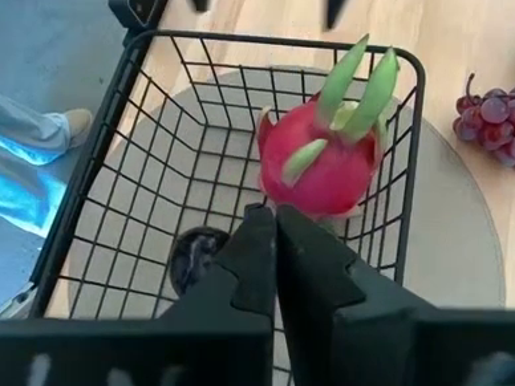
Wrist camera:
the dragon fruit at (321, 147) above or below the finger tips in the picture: above
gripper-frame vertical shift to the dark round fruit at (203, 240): 129 millimetres down
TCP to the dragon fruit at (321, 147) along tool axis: 177 millimetres
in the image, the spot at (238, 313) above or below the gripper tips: below
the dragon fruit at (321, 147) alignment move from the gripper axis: 54 millimetres to the right, 44 millimetres down
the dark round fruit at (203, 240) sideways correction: 28 millimetres to the left
